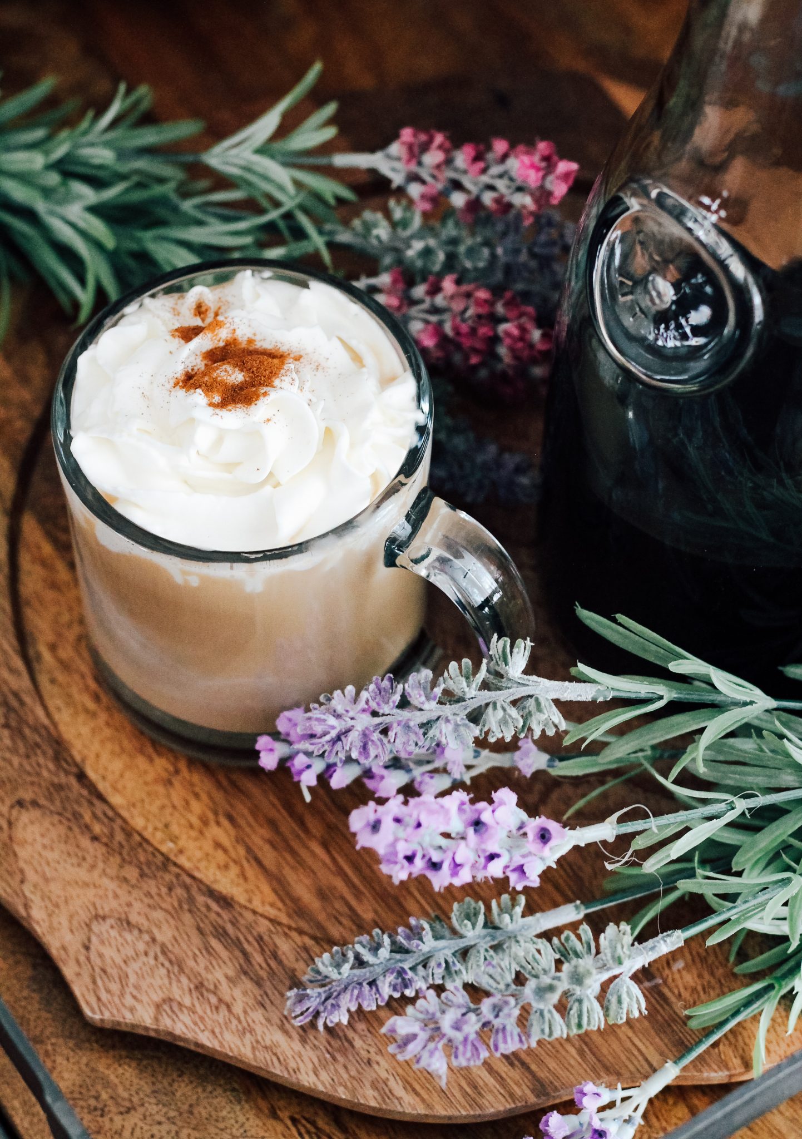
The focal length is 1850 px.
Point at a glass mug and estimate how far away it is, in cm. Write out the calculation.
Location: (278, 597)
Edges: (83, 604), (504, 553)
Size in pixels = sqrt((504 - 83)^2 + (604 - 553)^2) = 424 px
True size: about 9.9 cm
Depth = focal length * true size / size in pixels = 1850 * 9.9 / 424 = 43.2 cm
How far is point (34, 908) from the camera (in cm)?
43.5
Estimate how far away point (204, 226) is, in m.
0.53
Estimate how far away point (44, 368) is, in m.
0.52
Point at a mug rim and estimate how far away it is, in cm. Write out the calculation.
Location: (231, 555)
Edges: (54, 445), (426, 377)
Size in pixels = sqrt((426 - 54)^2 + (445 - 377)^2) = 378 px
True size: about 8.8 cm
Depth = focal length * true size / size in pixels = 1850 * 8.8 / 378 = 43.1 cm
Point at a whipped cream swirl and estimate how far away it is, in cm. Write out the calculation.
Location: (253, 434)
Edges: (72, 424), (414, 400)
Size in pixels = sqrt((414 - 72)^2 + (424 - 400)^2) = 343 px
True size: about 7.8 cm
Depth = focal length * true size / size in pixels = 1850 * 7.8 / 343 = 42.1 cm
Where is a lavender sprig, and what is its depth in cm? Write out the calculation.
Location: (435, 709)
Edges: (287, 737), (608, 689)
Size in pixels = sqrt((608 - 287)^2 + (737 - 689)^2) = 325 px
True size: about 6.9 cm
Depth = focal length * true size / size in pixels = 1850 * 6.9 / 325 = 39.3 cm
